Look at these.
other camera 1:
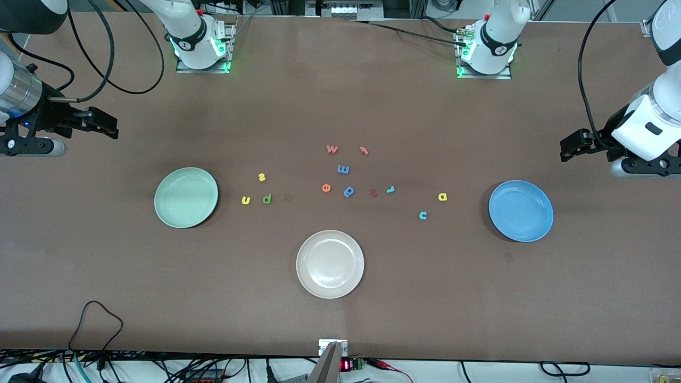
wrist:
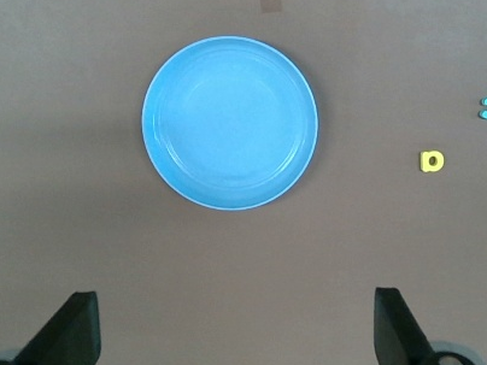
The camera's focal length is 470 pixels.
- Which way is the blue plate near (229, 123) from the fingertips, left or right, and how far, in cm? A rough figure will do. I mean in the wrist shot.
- left: 4 centimetres
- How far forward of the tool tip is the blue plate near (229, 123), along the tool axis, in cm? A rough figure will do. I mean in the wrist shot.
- 38 centimetres
